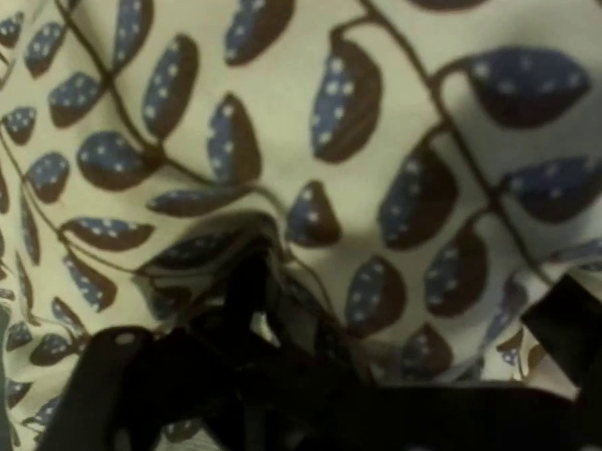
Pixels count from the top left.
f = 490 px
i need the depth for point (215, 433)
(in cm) Roughly 11.1 centimeters from the viewpoint.
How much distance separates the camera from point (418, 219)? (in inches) The camera is 3.4 inches from point (418, 219).
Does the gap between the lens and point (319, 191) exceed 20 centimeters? no
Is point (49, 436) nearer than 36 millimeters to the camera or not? no
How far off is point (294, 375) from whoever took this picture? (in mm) Close to 89 millimeters.
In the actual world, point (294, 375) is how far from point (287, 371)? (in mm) Just about 2 millimeters.
